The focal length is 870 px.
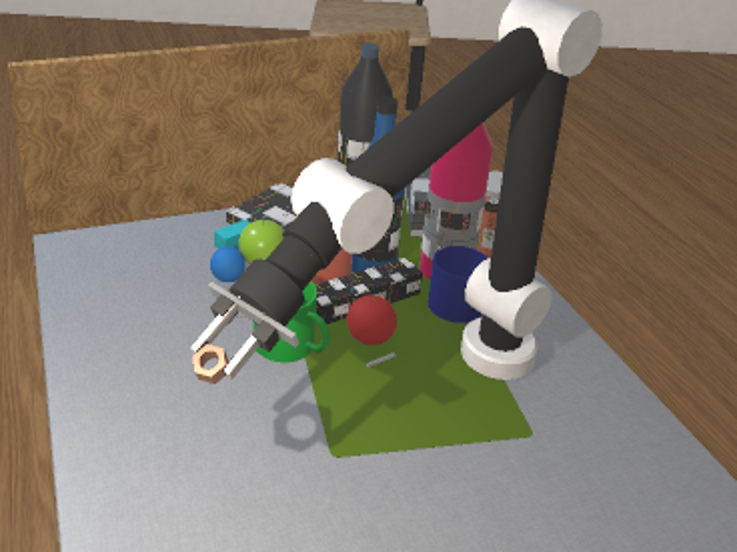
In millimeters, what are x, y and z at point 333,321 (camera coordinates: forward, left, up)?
(1315, 53, -65)

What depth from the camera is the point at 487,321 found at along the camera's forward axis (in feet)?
4.04

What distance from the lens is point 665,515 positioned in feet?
3.57

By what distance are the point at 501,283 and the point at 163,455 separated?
1.593 feet

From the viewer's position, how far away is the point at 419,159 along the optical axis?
0.95 meters

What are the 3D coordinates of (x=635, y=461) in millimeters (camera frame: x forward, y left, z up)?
(1151, -326, -223)

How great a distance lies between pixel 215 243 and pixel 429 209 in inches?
14.35

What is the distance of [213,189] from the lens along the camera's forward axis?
1.82 metres

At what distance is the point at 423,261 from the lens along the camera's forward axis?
142.3 centimetres

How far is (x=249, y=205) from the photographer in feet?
5.02

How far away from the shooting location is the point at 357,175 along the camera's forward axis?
94.2 cm

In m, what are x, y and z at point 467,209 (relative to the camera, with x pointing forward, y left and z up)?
(1.336, -0.149, 0.103)

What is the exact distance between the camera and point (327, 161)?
3.175 feet

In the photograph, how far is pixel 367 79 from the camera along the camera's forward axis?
1420mm

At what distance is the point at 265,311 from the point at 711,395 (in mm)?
1775
